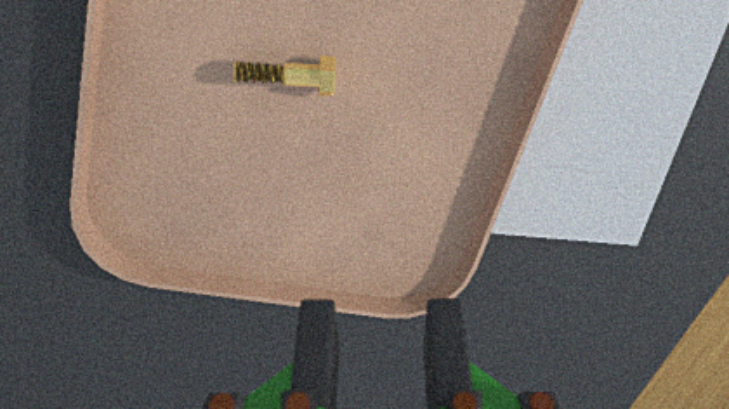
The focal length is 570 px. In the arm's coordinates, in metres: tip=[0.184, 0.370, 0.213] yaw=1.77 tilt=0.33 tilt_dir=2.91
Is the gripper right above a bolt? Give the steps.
Bolt: at (290, 73)
Where the gripper would land: (337, 125)
Error right in the picture ≈ -0.020 m
Error up in the picture ≈ 0.028 m
Picture right, in the arm's axes = (cos(yaw), sin(yaw)) = (cos(1.77), sin(1.77)) = (-0.198, 0.980)
Picture up, in the arm's axes = (-sin(yaw), cos(yaw)) = (-0.980, -0.198)
Move = error right × picture right + error up × picture up = -0.020 × (-0.198, 0.980) + 0.028 × (-0.980, -0.198) = (-0.023, -0.025) m
Goal = tip + move = (0.184, 0.370) + (-0.023, -0.025) = (0.161, 0.345) m
Length of the move = √((-0.023)² + (-0.025)²) = 0.034 m
Lined up (within 0.02 m)? 0.034 ≥ 0.02, so no
